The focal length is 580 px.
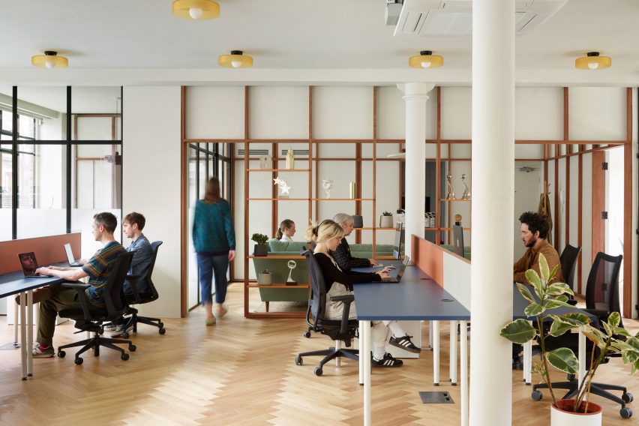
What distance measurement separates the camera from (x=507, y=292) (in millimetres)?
2949

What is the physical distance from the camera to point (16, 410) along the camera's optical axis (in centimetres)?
401

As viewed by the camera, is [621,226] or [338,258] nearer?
[338,258]

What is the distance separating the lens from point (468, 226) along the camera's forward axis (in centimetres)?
1010

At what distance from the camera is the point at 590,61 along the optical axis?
5895 millimetres

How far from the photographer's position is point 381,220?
743 cm

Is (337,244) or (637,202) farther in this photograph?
(637,202)

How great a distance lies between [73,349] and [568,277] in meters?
4.69

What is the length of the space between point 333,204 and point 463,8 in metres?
6.69

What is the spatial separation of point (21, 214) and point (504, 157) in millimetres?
6320

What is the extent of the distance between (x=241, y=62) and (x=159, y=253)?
2.64 meters

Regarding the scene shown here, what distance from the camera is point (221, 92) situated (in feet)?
23.3

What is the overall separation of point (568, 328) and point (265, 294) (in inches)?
189

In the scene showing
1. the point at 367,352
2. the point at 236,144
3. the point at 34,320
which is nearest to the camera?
the point at 367,352

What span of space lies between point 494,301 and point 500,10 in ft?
4.72

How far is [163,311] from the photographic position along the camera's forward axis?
7117mm

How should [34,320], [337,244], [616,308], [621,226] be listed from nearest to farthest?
[616,308] < [337,244] < [34,320] < [621,226]

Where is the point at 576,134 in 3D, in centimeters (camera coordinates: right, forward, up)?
(314, 713, 96)

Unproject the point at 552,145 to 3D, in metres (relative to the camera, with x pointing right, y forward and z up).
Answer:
(3.85, 9.66, 1.11)

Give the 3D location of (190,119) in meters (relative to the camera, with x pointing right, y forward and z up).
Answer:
(-1.56, 7.10, 1.14)

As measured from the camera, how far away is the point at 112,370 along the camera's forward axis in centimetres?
496

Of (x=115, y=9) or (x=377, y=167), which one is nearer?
(x=115, y=9)

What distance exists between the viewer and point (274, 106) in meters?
7.13
